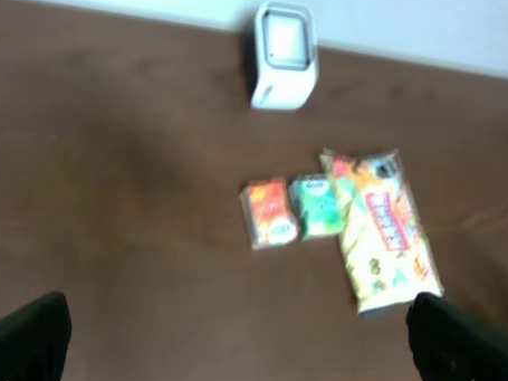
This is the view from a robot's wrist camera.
- Is it a mistake to think the yellow wipes packet at <391, 268> is smaller in real life than the pale green packet at <314, 202>?
- Yes
- Viewing this image upside down (turned, not mirrored), which side of the yellow wipes packet at <391, 268> is the pale green packet at <314, 202> on, left or right?
- Right
- If each half of the frame held a separate inventory, which half's inventory, left or right, would be missing the yellow wipes packet at <391, 268>?
- Left
